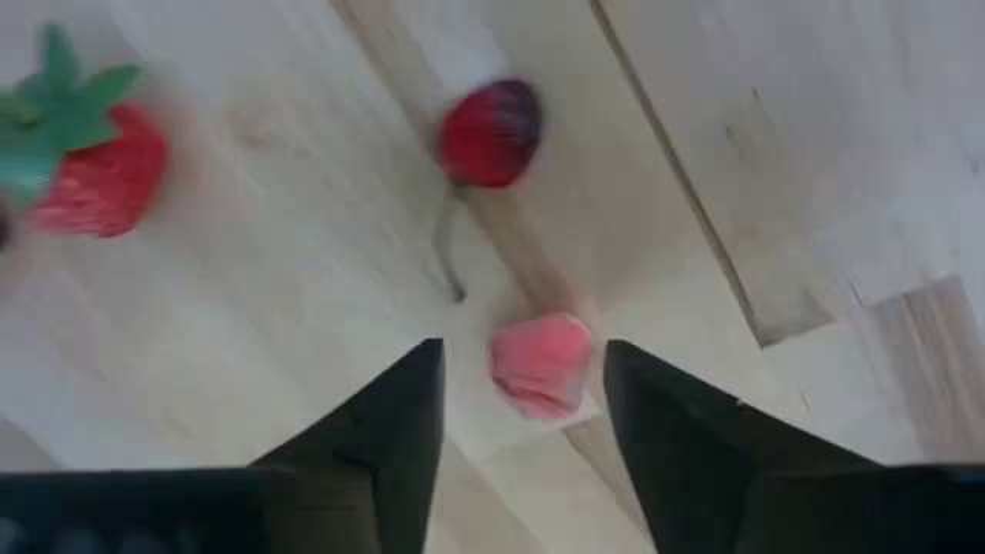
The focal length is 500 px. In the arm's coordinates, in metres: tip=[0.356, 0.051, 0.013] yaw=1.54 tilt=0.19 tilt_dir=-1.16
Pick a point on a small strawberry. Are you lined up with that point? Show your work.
Small strawberry: pixel (83, 146)
Going straight down, the gripper lands at: (542, 339)
Offset right in the image: about -0.096 m
Offset up in the image: about 0.043 m
Image right, in the arm's axes = (cos(yaw), sin(yaw)) = (cos(1.54), sin(1.54)) = (0.031, 1.000)
Image up, in the arm's axes = (-sin(yaw), cos(yaw)) = (-1.000, 0.031)
Move = offset right * image right + offset up * image up = -0.096 * (0.031, 1.000) + 0.043 * (-1.000, 0.031) = (-0.046, -0.095) m
Goal = tip + move = (0.356, 0.051) + (-0.046, -0.095) = (0.310, -0.044) m
Length of the move = sqrt((-0.046)^2 + (-0.095)^2) = 0.106 m
Lined up (within 0.02 m)? 0.106 >= 0.02, so no
